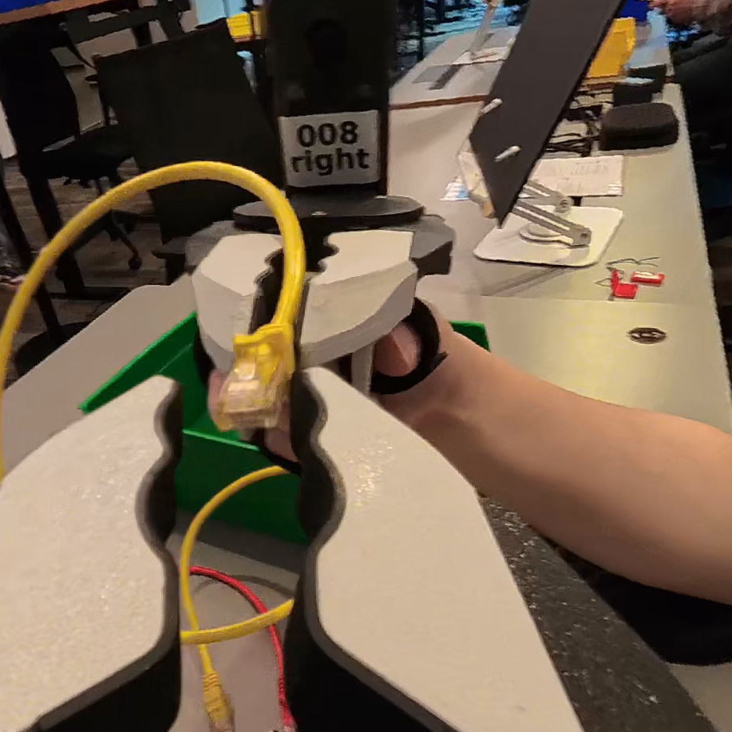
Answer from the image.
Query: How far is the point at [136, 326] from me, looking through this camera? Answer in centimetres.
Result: 85.6 centimetres
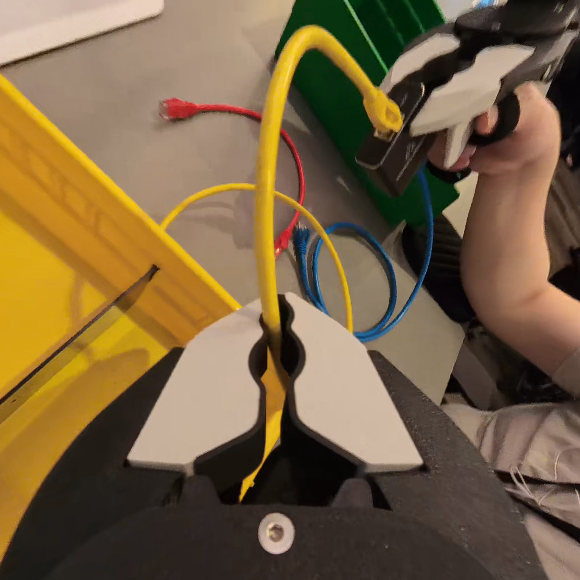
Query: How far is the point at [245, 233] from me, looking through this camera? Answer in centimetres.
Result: 31.8 centimetres
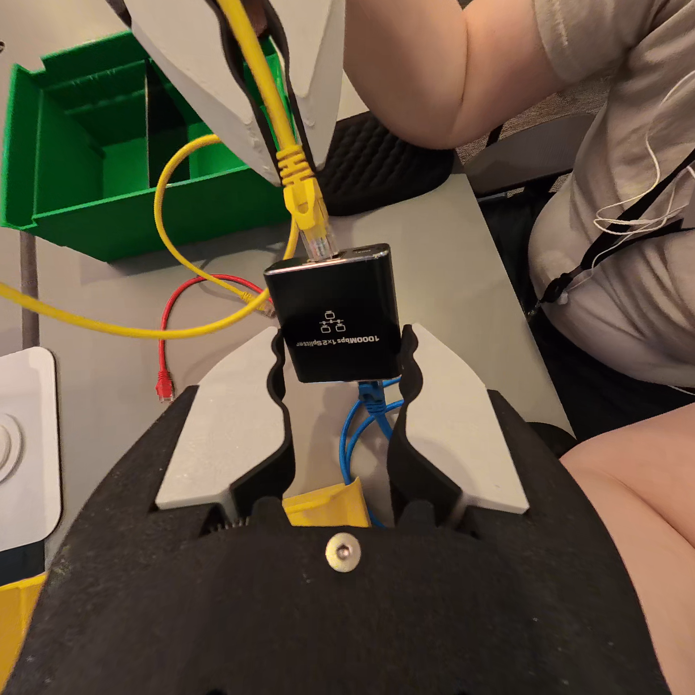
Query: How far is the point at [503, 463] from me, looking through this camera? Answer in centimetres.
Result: 6.9 centimetres
